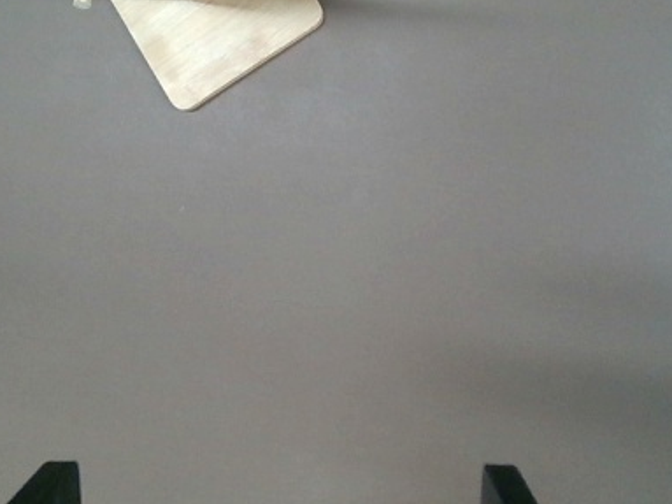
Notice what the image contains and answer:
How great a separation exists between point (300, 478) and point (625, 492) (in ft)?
0.970

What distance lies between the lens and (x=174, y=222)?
0.639m

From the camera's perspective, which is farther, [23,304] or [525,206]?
[23,304]

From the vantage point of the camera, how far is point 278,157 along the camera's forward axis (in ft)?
2.033

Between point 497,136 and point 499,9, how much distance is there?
0.107 m

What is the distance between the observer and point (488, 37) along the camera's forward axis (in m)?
0.583

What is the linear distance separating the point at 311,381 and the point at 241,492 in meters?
0.134

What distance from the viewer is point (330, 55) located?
60.3cm

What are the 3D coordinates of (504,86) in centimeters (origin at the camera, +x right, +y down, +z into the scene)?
(14.5, -14.2, 58.6)

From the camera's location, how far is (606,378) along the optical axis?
0.603m

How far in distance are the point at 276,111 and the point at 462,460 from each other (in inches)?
14.26

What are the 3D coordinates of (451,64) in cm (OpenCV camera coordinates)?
(10.0, -16.3, 59.0)

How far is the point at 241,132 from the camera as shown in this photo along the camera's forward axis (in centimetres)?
62.1

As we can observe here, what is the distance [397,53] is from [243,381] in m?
0.334

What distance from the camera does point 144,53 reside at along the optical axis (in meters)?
0.616

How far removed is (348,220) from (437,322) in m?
0.122

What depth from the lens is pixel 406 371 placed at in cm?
62.7

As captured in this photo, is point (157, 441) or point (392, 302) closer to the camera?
point (392, 302)

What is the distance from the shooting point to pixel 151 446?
0.670 meters

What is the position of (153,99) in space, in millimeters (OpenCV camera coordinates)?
(-170, -143, 629)

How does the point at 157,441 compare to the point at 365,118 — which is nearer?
the point at 365,118
